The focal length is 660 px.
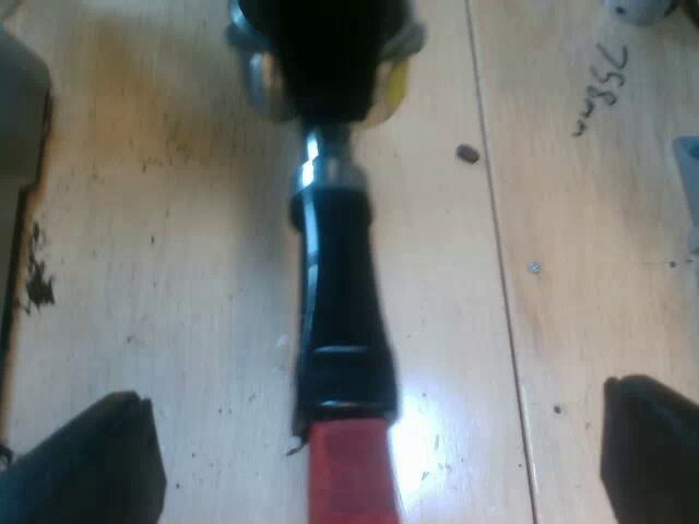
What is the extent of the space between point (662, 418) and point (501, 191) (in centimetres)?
26.0

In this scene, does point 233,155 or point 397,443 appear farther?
point 233,155

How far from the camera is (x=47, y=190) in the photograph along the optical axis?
34.6 centimetres

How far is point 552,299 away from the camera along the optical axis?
0.327 meters

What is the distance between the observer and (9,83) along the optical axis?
32.0 cm

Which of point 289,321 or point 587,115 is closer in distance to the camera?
point 289,321

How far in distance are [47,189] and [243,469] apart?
0.178 metres

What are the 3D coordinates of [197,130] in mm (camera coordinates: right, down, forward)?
(-87, -80, 361)

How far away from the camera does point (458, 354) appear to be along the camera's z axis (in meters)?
0.317

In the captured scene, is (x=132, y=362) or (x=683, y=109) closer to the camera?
(x=132, y=362)

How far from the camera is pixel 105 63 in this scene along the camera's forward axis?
37.6 cm

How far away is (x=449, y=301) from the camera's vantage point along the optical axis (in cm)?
32.7

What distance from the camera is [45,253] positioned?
1.091ft

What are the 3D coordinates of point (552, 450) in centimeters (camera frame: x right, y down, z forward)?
(8.8, 7.8, 30.1)

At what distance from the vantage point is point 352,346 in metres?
0.162

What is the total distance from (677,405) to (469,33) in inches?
12.85

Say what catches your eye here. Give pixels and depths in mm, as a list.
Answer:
- holder (339, 317): 166 mm
- wooden tabletop (163, 218): 341 mm

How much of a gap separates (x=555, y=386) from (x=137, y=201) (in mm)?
228
